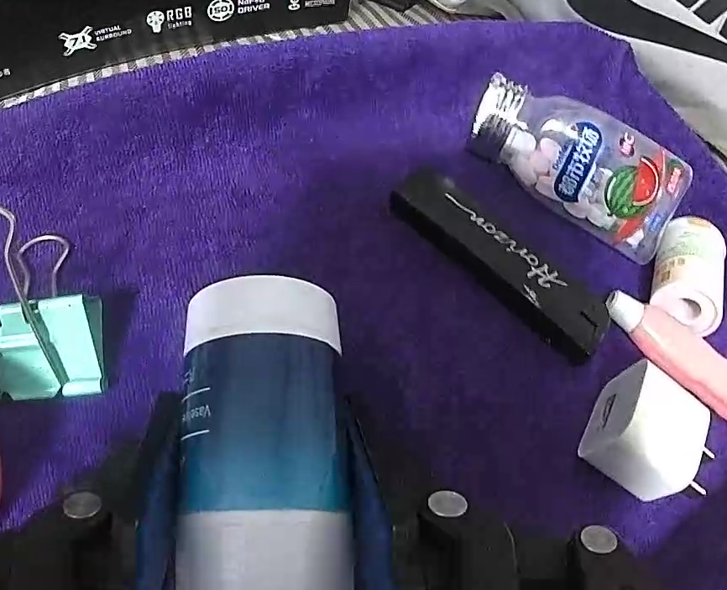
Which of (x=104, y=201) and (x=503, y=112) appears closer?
(x=104, y=201)

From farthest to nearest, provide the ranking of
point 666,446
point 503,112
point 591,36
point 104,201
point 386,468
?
1. point 591,36
2. point 503,112
3. point 104,201
4. point 666,446
5. point 386,468

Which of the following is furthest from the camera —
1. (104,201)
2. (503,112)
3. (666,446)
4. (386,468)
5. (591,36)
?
(591,36)

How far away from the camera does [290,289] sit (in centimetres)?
10.9

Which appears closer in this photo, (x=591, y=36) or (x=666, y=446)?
(x=666, y=446)

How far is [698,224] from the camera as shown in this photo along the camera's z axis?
0.506 feet

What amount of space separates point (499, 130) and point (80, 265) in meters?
0.143

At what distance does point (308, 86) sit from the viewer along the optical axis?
0.161m

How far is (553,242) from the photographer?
0.171 metres

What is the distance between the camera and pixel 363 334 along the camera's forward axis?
0.469ft

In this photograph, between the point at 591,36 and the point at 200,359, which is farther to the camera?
the point at 591,36

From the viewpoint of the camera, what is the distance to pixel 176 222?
149 millimetres

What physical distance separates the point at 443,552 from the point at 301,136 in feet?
0.451

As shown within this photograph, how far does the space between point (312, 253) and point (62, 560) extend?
0.111 m

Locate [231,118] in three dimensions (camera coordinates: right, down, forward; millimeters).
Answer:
(-41, -57, 155)

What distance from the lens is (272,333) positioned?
102 mm

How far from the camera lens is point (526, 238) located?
0.170 meters

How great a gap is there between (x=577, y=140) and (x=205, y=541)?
0.154m

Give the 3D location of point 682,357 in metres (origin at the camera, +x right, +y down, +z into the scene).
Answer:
(0.107, 0.021, 0.147)

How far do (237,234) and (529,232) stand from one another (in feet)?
0.320

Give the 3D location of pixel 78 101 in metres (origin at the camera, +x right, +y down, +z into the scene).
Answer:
(-0.084, -0.059, 0.130)

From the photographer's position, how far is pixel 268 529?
0.082 metres

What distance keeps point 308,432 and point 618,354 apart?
0.113m
